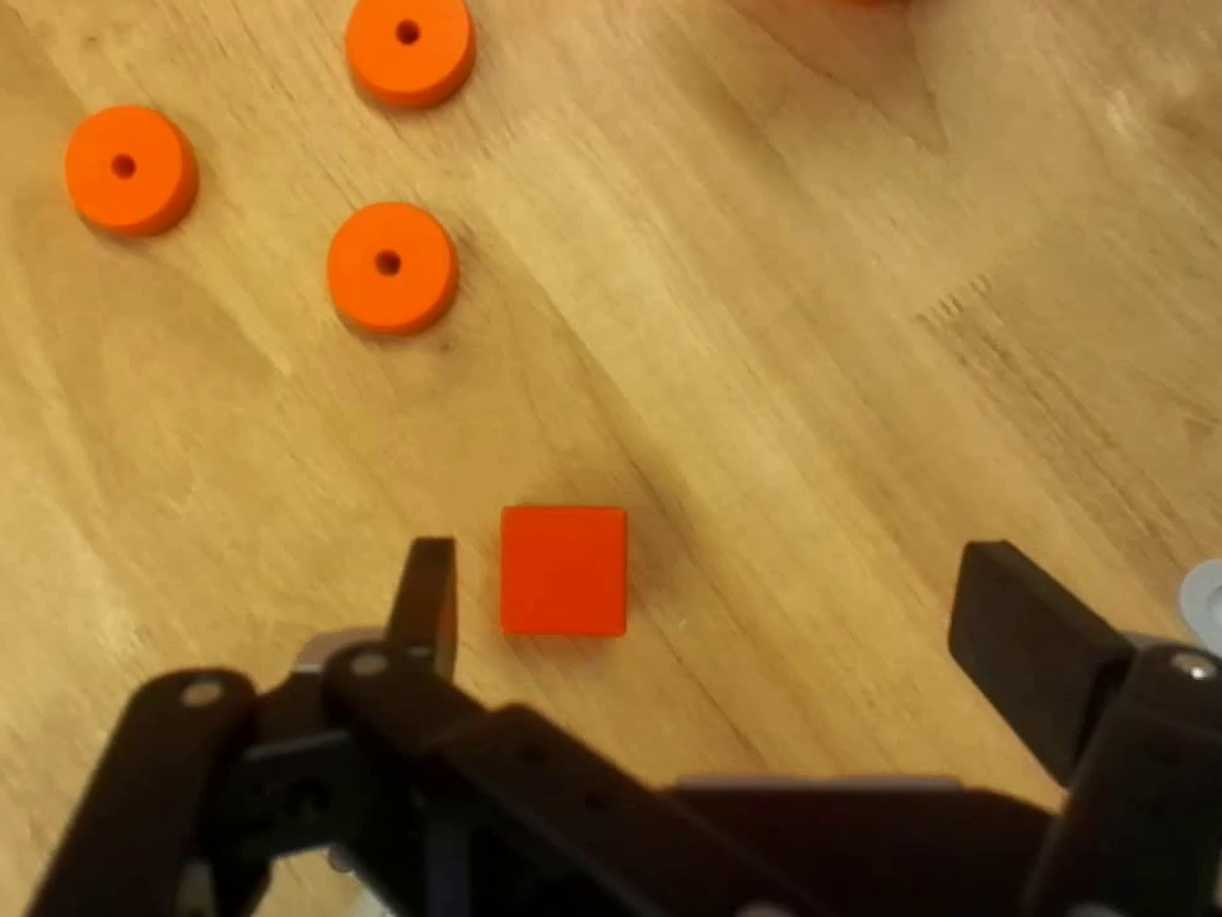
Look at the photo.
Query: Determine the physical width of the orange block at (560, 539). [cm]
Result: About 3.1 cm across.
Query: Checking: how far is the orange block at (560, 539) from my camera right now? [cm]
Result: Maybe 23.8 cm.
